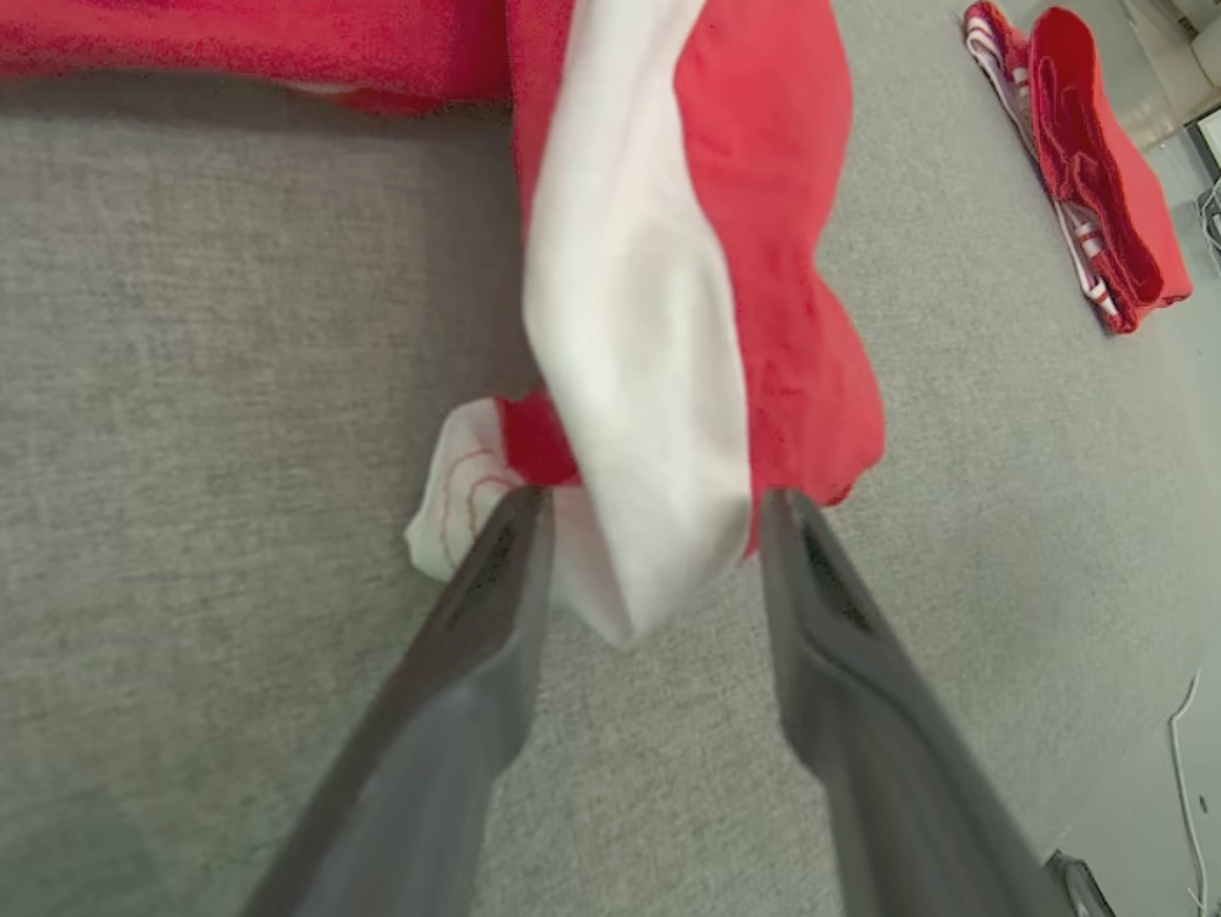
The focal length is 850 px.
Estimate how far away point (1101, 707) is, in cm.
28.7
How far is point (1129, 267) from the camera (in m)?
0.401
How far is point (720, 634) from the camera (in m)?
0.164
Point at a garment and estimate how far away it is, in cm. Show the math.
Location: (1044, 68)
Endpoints: (1028, 36), (1157, 308)
Apparent size = √((1157 - 1028)² + (308 - 36)²) = 301 px
Physical size ≈ 14.4 cm
Depth = focal length · physical size / apparent size = 850 · 14.4 / 301 = 40.7 cm
